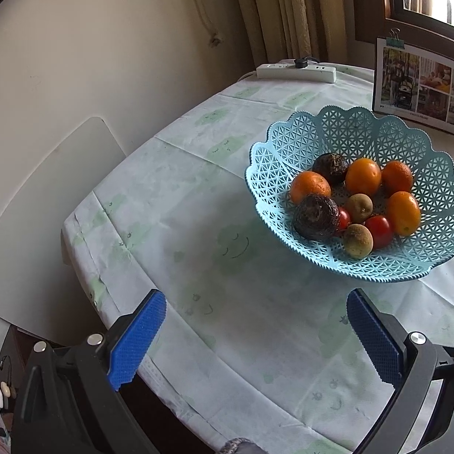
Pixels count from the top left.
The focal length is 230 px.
Which way should a wrist camera swing, left or right, to re-center its view from the orange-yellow fruit at (364, 173) to the white power strip?
[A] right
[B] left
Answer: [B] left
If a banner gradually covered the image from the bottom up, which of the dark round fruit at (315, 220) or the white power strip would be hidden first?
[A] the white power strip
[B] the dark round fruit
Answer: [B] the dark round fruit
Consider two claims. First: the white power strip is farther from the lens than the orange-yellow fruit at (364, 173). Second: the orange-yellow fruit at (364, 173) is farther from the lens than the white power strip. Which one is correct, the second claim or the first claim?
[A] the first claim
[B] the second claim
Answer: [A] the first claim
Should I advise someone starting from the orange-yellow fruit at (364, 173) to search to the left in the image for the white power strip?
[A] yes
[B] no
Answer: [A] yes
If the image were flipped top to bottom before planning, on which side, right or left, would the light blue lattice basket at (353, 132) appear?
[A] left
[B] right
Answer: [B] right
